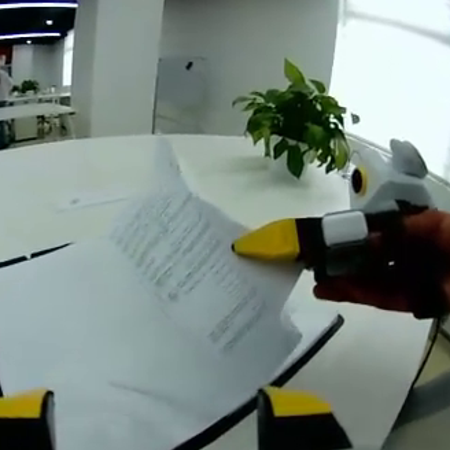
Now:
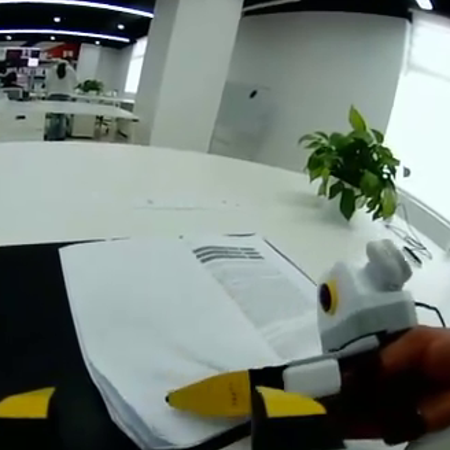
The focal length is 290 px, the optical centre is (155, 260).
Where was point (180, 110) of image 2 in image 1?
[117, 95]
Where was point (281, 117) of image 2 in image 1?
[221, 84]
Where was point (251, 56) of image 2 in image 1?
[183, 29]
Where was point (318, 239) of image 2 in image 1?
[266, 205]
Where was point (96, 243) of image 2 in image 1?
[18, 264]
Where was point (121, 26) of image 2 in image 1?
[49, 21]
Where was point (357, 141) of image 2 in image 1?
[296, 95]
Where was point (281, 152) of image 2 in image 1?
[226, 119]
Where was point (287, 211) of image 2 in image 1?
[229, 181]
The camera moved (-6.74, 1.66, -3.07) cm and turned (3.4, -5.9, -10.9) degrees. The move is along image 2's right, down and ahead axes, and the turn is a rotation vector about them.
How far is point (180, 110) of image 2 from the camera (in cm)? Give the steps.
Match in image 1: (117, 95)
Lens distortion: too large to triangulate
Depth ~ 270.3 cm
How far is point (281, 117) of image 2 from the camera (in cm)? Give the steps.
Match in image 1: (221, 84)
Lens distortion: too large to triangulate
Depth ~ 263.7 cm
